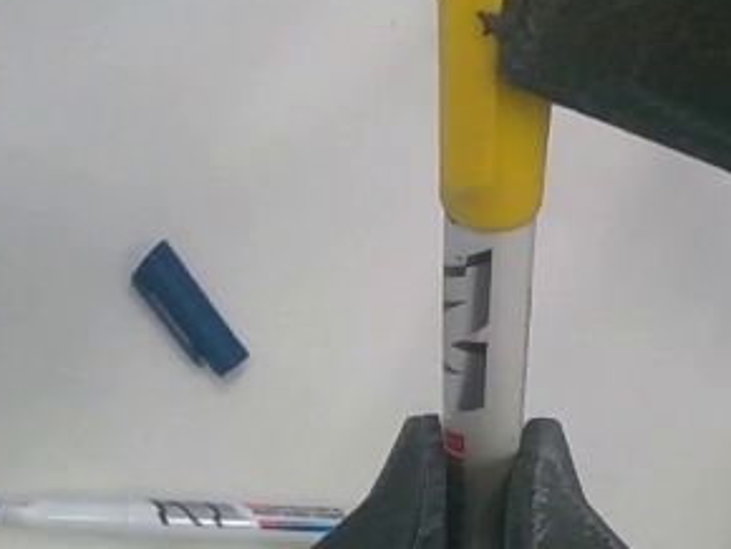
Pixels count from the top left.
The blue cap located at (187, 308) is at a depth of 11.4 inches.
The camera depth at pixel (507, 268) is 4.1 inches.
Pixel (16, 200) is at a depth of 11.3 inches.
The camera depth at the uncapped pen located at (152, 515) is 10.6 inches.
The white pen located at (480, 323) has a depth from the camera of 4.2 inches.
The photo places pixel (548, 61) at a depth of 3.3 inches.
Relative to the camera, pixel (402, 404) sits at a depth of 12.8 inches.
